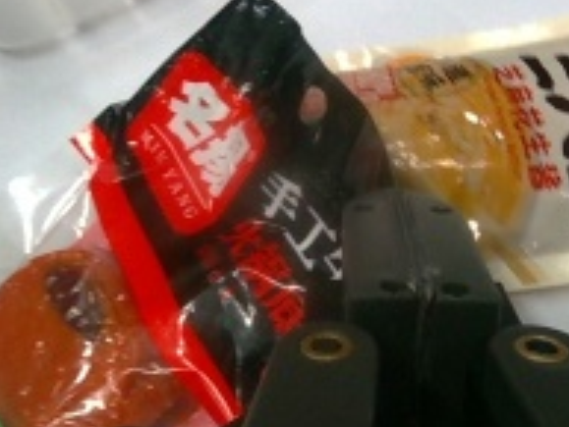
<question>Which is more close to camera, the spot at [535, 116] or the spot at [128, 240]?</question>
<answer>The spot at [128, 240].</answer>
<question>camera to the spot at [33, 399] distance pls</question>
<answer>13.9 centimetres.</answer>
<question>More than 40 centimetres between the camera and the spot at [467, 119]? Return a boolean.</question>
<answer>False</answer>
